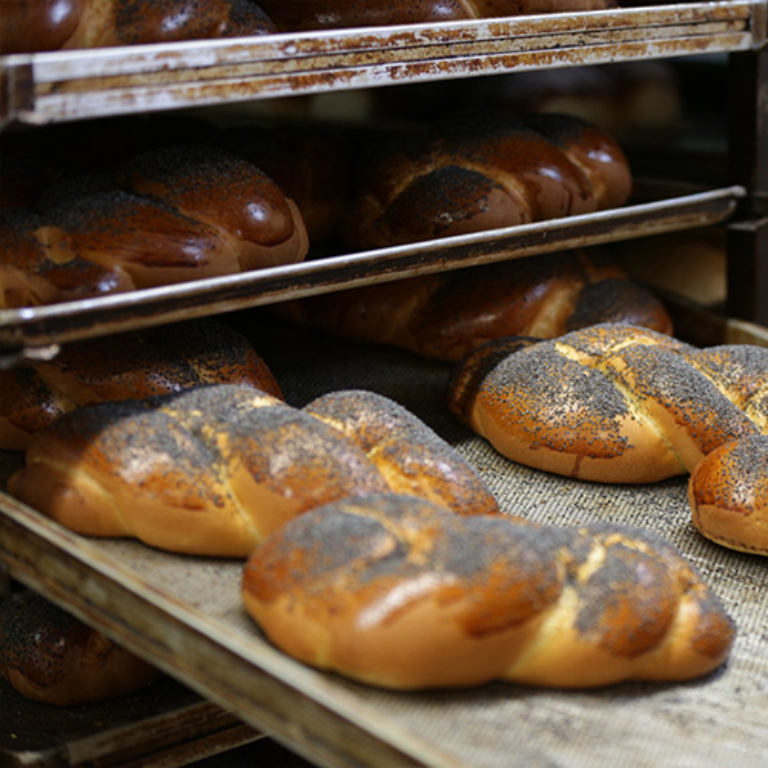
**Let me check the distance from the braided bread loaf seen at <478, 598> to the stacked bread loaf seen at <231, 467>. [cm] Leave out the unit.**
21.6

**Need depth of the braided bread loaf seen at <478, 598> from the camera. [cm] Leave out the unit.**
109.3

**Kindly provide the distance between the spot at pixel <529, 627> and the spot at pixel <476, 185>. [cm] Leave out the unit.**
48.1

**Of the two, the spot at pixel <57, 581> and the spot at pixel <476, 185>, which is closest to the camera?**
spot at pixel <57, 581>

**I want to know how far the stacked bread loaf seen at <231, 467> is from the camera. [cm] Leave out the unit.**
120.8

